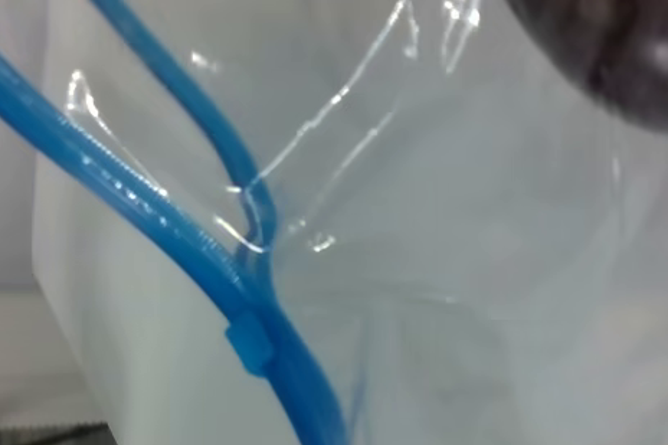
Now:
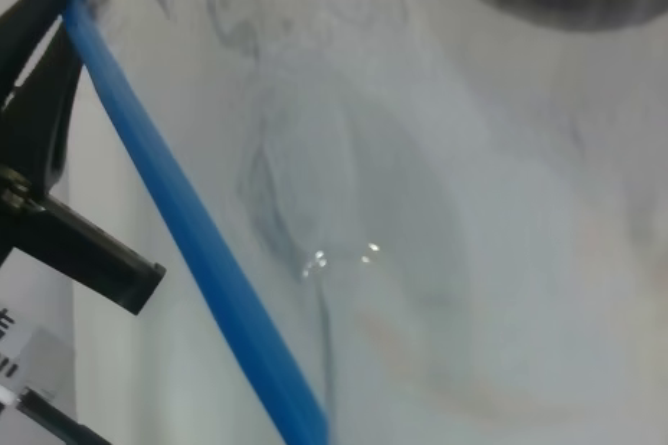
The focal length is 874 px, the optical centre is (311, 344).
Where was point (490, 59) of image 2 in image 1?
out of view
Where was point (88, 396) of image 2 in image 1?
[45, 225]
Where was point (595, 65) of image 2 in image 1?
out of view
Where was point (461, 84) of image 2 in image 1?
out of view
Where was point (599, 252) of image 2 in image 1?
out of view
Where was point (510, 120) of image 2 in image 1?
out of view
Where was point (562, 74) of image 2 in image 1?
out of view
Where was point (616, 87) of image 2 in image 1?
out of view
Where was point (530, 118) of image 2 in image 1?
out of view
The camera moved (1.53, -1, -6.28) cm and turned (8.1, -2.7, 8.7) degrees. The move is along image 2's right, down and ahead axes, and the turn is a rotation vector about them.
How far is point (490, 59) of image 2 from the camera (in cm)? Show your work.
In image 1: out of view, so can't triangulate
Depth ≈ 28.1 cm
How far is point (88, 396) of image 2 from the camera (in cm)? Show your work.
In image 1: (45, 225)
Lens distortion: small
Corrected for the turn = (45, 225) rotated by (-8.1, 2.7, -8.7) degrees = (85, 387)
Parallax in y = 387 − 396 = -9 px, too small to triangulate
Depth ≈ 76.1 cm
